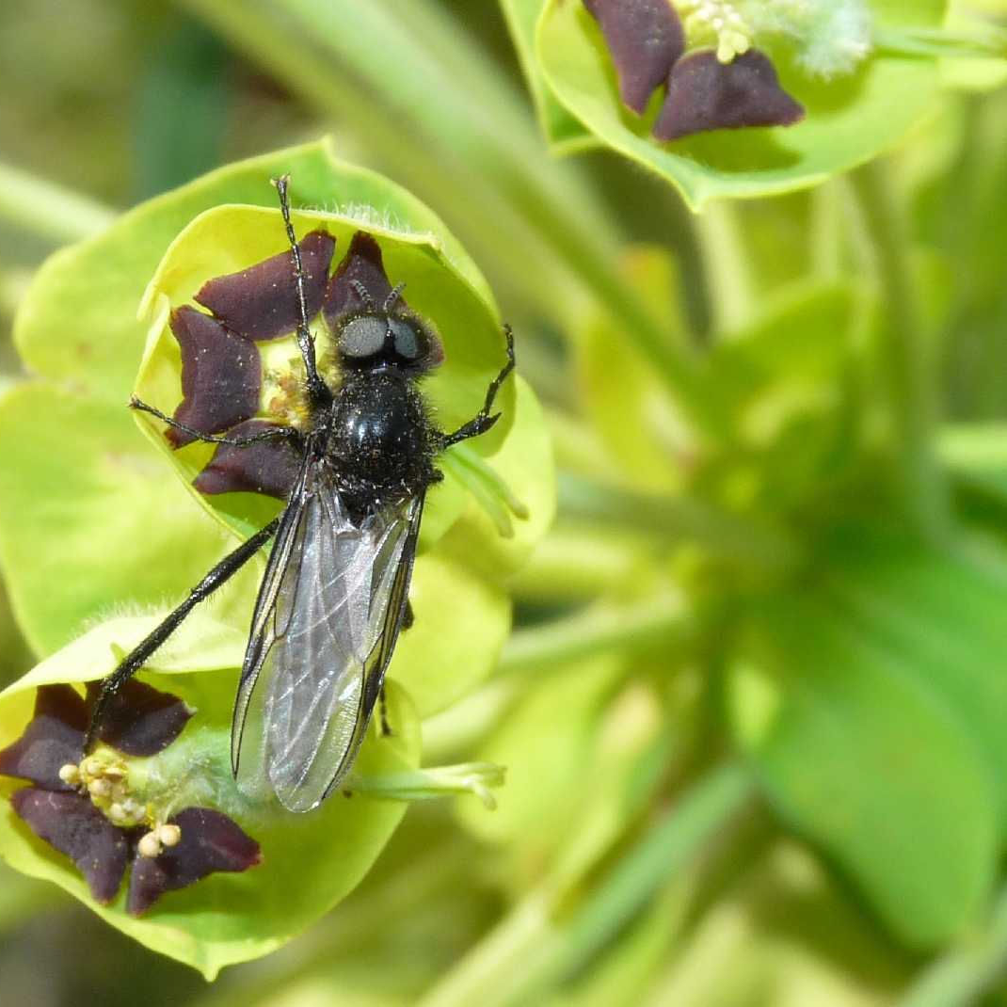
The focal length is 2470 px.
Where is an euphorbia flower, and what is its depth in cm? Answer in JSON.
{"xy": [240, 365], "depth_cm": 5.3}
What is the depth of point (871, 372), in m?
0.068
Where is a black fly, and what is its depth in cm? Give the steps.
Position in the image: (324, 510)
Opposite edges: (286, 807), (356, 235)
Size in the image = √((356 − 286)² + (807 − 235)²) = 576 px
True size ≈ 1.3 cm
Depth = focal length × true size ÷ size in the image = 2470 × 1.3 ÷ 576 = 5.6 cm
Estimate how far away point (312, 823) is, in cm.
5.2
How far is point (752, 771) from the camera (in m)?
0.068
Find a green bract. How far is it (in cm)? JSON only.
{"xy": [200, 752], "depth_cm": 5.2}
